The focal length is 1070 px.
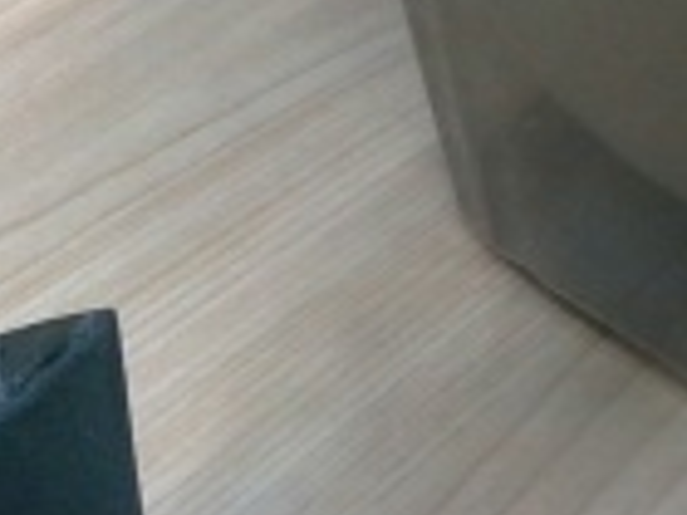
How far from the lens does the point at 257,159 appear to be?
20.7 centimetres

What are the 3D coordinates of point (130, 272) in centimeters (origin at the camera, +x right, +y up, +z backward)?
(-3.6, -0.3, -19.5)

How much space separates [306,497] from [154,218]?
6.4 cm

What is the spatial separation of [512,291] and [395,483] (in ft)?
0.13

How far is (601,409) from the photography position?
0.16 meters

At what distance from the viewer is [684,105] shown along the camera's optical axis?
109 mm

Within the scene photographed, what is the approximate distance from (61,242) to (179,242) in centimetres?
2.1

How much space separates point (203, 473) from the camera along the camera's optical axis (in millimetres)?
169

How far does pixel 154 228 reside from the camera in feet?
0.66

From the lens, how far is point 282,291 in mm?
187

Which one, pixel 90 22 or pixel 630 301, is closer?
pixel 630 301

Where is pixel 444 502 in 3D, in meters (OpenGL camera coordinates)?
(0.015, -0.037, -0.158)

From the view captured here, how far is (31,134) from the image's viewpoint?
0.22m

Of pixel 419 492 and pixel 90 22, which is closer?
pixel 419 492

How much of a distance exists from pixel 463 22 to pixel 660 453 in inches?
2.81

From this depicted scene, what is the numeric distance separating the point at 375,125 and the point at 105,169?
5.0cm

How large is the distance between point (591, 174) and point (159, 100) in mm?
107

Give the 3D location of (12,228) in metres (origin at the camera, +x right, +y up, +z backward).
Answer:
(-0.057, 0.005, -0.205)

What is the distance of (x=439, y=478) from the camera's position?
0.528 ft

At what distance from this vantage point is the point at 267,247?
0.19 metres
